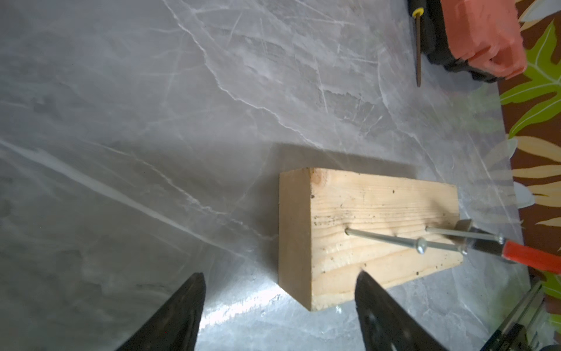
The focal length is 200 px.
Input: What's the forward offset of the pale wooden block from the fingertips along the tool axis?
Output: 1.7 inches.
Input: quick one: wrist camera frame, up or down for the fingers to point at the pale wooden block
Output: Up.
Input: Left/right offset of the pale wooden block with respect to the end effector?
Output: 1.2 inches to the right.
